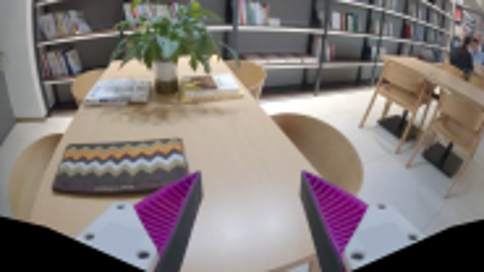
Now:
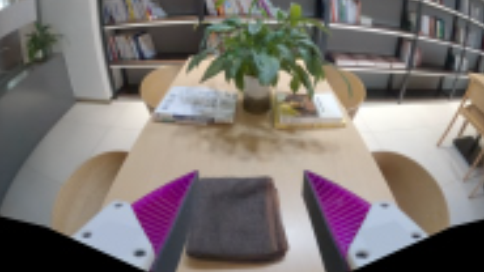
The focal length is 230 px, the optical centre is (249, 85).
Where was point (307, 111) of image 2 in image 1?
[208, 86]
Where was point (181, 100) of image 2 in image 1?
[105, 89]
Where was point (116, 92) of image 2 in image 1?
[49, 110]
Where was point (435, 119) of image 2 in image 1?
[355, 104]
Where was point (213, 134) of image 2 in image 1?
[131, 111]
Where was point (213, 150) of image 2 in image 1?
[131, 121]
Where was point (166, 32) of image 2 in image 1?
[90, 46]
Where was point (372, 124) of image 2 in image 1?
hidden
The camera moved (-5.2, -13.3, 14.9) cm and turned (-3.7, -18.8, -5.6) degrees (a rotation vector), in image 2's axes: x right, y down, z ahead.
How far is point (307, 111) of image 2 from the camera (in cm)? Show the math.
Same point in image 1: (208, 86)
Lens distortion: small
Without the rotation = (208, 86) rotated by (3.7, 18.8, 5.6) degrees = (285, 71)
Disparity in y = 71 - 111 = -40 px
Pixels from centre = 71 - 85 = -14 px
Depth = (focal length * move down - pixels from centre * move ahead) / disparity = (230 * (-13.3) - (-14) * 14.9) / (-40) = (-3059 - (-208.6)) / (-40) = -2850.4 / (-40) = 71.3 cm
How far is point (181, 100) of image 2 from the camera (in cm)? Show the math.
Same point in image 1: (105, 89)
Lens distortion: too large to triangulate
Depth: about 75.6 cm
